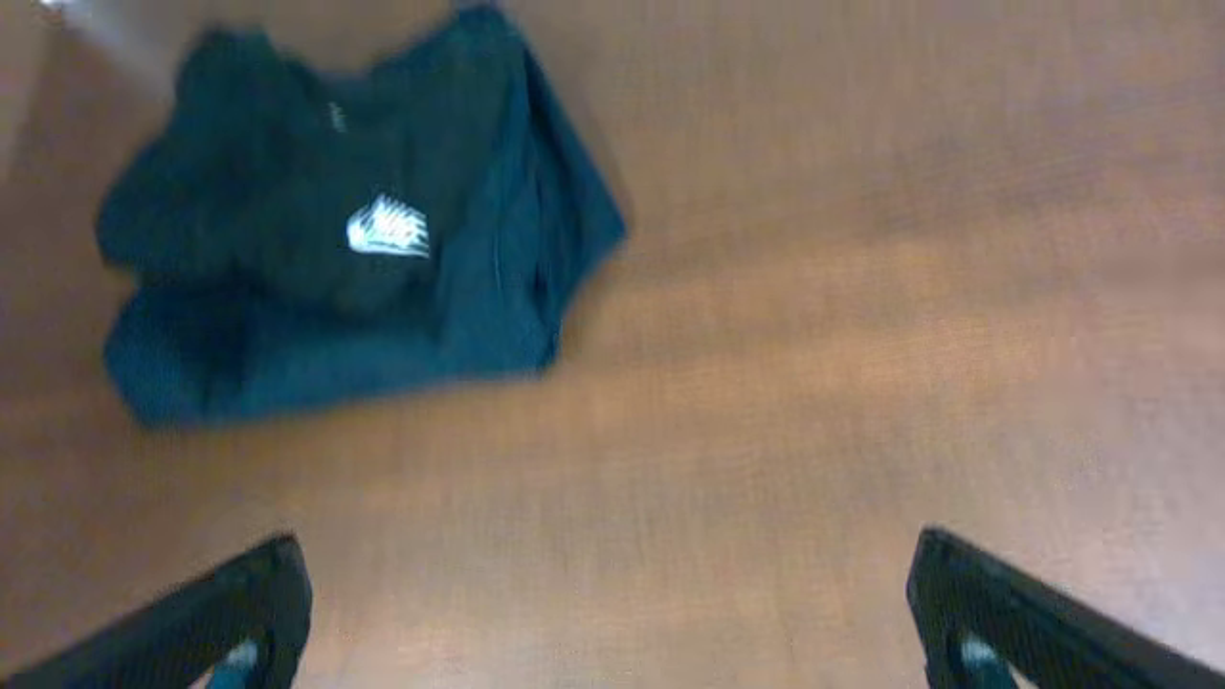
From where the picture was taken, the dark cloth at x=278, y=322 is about 33.1 cm away.
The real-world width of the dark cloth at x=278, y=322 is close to 25.5 cm.
